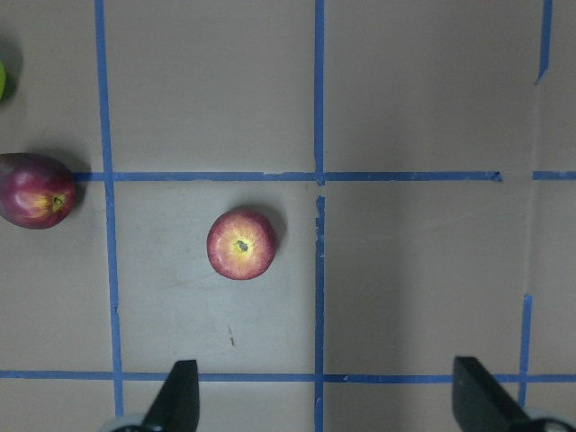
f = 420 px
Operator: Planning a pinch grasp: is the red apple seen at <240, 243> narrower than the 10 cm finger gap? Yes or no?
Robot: yes
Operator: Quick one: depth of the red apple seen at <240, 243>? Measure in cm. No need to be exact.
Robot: roughly 38 cm
